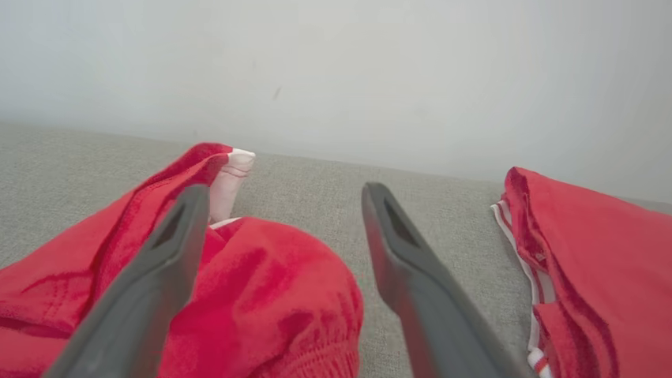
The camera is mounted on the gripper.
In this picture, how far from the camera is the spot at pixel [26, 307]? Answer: about 18.1 cm
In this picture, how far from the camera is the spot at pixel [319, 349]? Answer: about 14.7 cm
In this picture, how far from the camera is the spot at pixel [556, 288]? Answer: about 22.6 cm
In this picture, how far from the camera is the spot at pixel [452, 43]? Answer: about 45.3 cm
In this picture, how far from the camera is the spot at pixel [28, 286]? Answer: about 18.7 cm
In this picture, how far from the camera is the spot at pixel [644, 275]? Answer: about 23.0 cm
